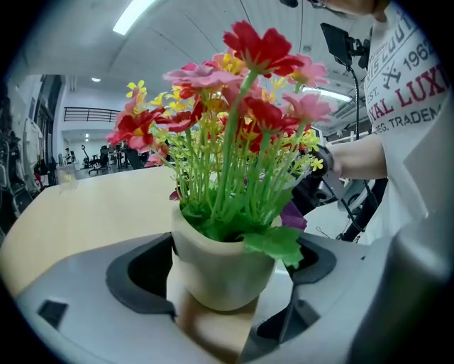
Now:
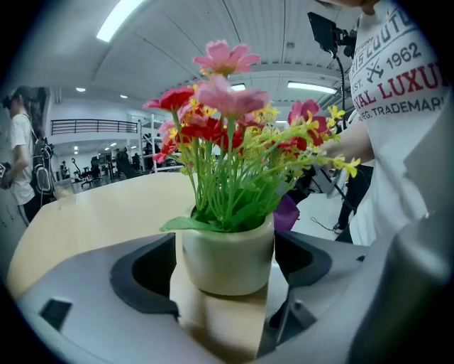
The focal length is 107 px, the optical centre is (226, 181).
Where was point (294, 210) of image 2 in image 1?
[301, 218]
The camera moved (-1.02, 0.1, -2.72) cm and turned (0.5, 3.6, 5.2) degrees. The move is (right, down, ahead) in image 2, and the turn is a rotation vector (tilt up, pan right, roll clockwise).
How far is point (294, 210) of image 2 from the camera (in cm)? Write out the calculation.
Match in image 1: (301, 218)
Lens distortion: too large to triangulate
Estimated depth: about 19.5 cm
